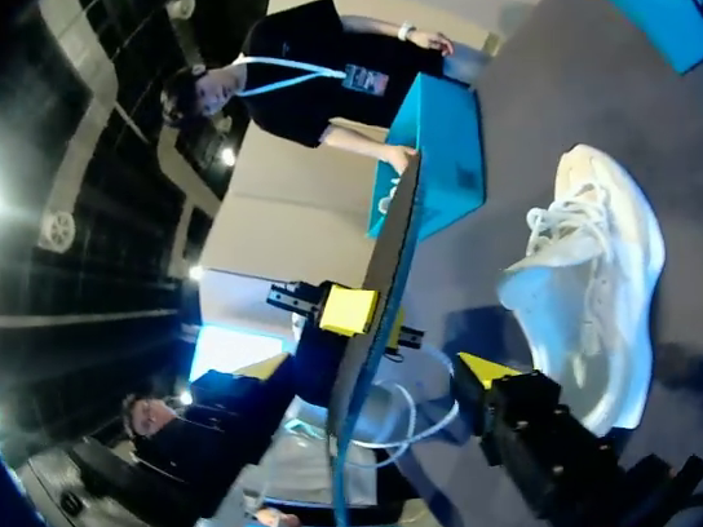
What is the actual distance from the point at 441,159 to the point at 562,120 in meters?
0.232

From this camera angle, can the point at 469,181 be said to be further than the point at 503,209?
Yes

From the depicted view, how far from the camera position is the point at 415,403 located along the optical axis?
1.929 feet

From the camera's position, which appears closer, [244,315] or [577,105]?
[577,105]

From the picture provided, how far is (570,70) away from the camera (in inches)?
8.28

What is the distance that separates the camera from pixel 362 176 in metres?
2.188

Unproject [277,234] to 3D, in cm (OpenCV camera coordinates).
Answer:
(-55.7, -21.4, 197.6)

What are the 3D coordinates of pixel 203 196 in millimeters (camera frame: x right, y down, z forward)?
(-3070, -1333, 4894)

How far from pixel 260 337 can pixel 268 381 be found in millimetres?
1991

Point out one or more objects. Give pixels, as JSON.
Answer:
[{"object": "shoe", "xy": [589, 302]}, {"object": "insole", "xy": [389, 280]}]

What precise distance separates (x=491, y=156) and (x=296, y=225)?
5.729 ft

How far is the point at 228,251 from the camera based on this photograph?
1.847 metres

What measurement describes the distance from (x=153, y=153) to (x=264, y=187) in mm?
3290

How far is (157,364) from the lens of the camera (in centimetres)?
449.9

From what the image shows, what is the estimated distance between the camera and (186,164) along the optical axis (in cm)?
436.1

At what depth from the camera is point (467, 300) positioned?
46.4cm

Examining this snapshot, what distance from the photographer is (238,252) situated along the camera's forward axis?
6.099 feet

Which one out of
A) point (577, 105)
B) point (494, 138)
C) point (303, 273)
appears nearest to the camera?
point (577, 105)
